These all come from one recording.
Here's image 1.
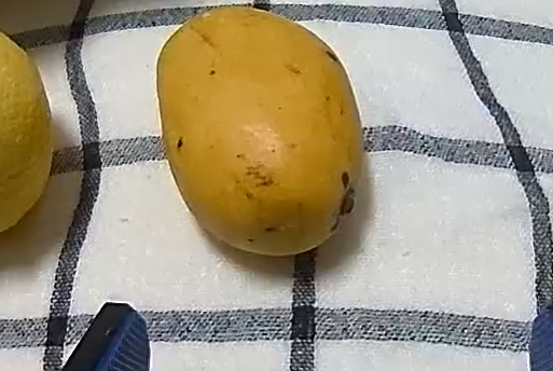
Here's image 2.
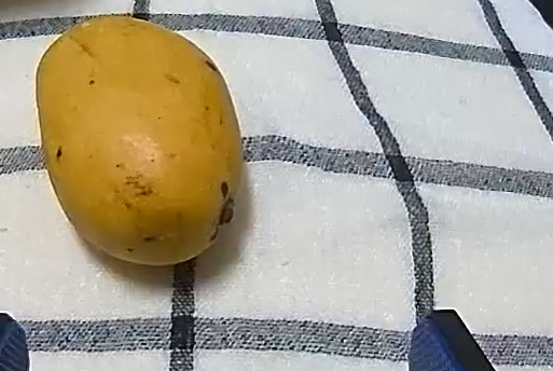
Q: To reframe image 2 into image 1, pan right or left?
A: Left.
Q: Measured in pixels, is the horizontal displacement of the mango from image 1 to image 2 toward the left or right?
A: Left.
